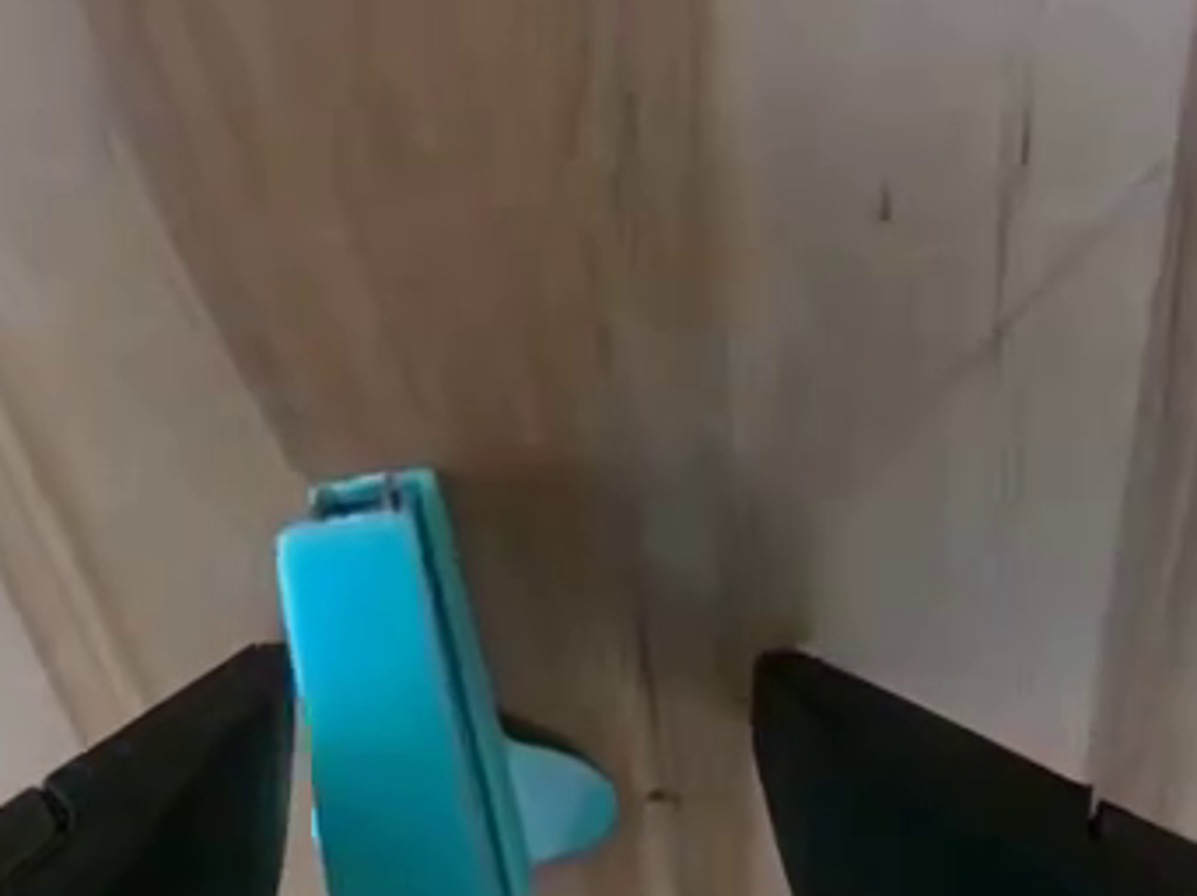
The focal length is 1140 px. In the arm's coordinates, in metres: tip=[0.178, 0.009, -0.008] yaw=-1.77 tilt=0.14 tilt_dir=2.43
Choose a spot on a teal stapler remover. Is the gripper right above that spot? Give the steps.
Teal stapler remover: at (418, 831)
Where the gripper would land: (536, 722)
Gap right in the image ≈ -0.010 m
Gap up in the image ≈ 0.008 m (as if seen from straight overhead; perspective puts the point's pixel below the landing spot)
Image right, in the arm's axes = (cos(yaw), sin(yaw)) = (cos(-1.77), sin(-1.77)) = (-0.198, -0.980)
Image up, in the arm's axes = (-sin(yaw), cos(yaw)) = (0.980, -0.198)
Move = gap right * image right + gap up * image up = -0.010 * (-0.198, -0.980) + 0.008 * (0.980, -0.198) = (0.010, 0.008) m
New position = tip + move = (0.178, 0.009) + (0.010, 0.008) = (0.188, 0.017) m
Length of the move = sqrt(0.010^2 + 0.008^2) = 0.013 m
Lined up (within 0.02 m)? 0.013 < 0.02, so yes
